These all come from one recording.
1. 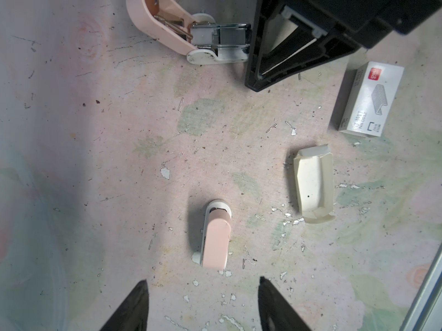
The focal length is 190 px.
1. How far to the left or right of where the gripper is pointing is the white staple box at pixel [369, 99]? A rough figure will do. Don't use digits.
right: fifteen centimetres
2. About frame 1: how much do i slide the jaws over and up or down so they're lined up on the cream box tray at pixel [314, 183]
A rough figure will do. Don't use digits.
right: eleven centimetres, up: zero centimetres
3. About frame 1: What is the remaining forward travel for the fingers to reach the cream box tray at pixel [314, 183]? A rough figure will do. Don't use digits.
ten centimetres
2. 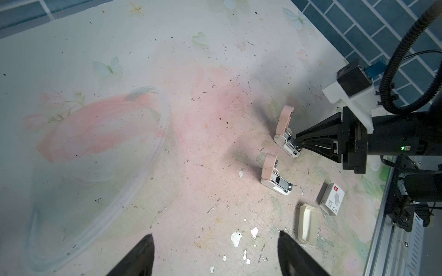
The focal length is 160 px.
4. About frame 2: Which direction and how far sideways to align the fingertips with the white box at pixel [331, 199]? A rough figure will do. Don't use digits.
right: twenty-four centimetres
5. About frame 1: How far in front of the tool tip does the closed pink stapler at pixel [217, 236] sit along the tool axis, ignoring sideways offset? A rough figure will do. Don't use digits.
eight centimetres
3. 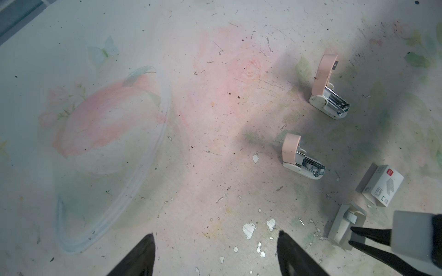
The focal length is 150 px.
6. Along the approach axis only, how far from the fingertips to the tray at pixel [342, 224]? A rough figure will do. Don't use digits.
ten centimetres
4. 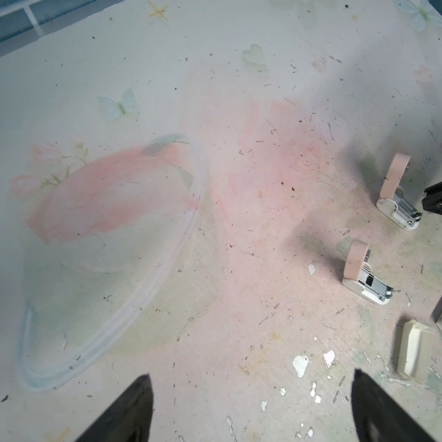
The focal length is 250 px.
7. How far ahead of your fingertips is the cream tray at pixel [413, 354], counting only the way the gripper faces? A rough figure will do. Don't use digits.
fifteen centimetres
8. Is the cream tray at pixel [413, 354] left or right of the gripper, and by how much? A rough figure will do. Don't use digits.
right: twenty centimetres
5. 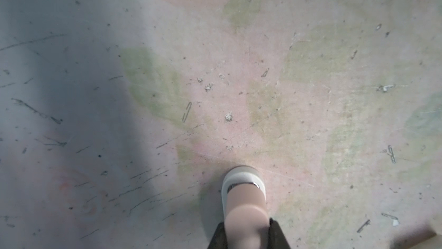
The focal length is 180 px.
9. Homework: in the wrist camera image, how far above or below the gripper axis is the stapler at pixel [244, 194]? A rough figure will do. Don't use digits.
up: two centimetres
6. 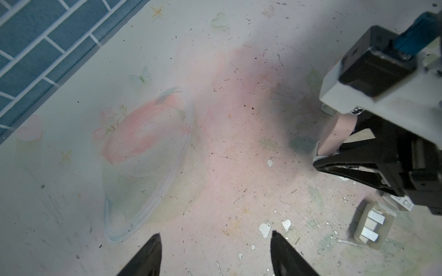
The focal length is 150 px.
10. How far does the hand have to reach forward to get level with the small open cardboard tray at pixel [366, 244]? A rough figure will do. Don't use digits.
nine centimetres
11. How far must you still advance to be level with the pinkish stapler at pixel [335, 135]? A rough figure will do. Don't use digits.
nine centimetres
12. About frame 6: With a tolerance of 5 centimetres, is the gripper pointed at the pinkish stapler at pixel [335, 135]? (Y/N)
N
